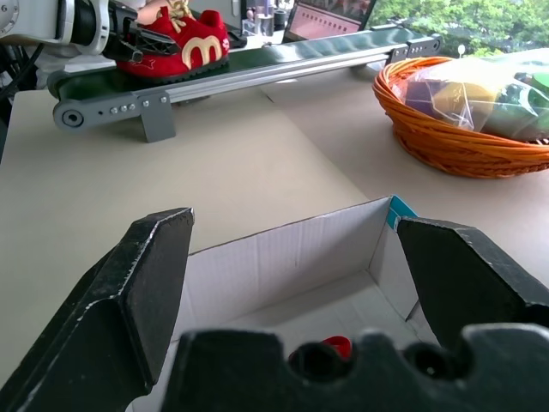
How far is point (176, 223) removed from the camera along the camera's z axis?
88mm

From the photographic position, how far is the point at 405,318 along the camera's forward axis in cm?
25.4

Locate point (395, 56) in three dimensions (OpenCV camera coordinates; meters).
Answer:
(0.209, -0.247, 0.555)

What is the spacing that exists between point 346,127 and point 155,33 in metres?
0.286

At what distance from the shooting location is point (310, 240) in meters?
0.237

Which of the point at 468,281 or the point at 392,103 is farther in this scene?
the point at 392,103

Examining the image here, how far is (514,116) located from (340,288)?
272 mm

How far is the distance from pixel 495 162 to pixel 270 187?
25.3cm

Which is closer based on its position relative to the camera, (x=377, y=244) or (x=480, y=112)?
(x=377, y=244)

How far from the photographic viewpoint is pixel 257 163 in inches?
16.27

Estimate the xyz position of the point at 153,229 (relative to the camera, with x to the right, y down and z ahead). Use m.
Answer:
(-0.025, 0.005, 0.074)

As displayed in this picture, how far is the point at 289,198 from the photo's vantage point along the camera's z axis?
0.366 meters

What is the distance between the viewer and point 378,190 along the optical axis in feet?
1.285

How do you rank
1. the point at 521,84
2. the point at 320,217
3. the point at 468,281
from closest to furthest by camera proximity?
the point at 468,281, the point at 320,217, the point at 521,84

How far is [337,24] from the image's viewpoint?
0.895 m

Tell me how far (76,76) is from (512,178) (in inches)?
22.02

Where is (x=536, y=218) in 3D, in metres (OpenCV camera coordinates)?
(0.286, 0.014, 0.357)

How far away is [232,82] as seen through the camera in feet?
1.478

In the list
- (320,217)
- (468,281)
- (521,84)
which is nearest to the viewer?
(468,281)

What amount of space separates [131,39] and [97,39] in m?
0.040

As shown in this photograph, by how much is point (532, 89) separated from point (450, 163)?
106 millimetres

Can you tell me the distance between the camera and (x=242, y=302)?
248 mm

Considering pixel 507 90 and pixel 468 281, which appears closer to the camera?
pixel 468 281
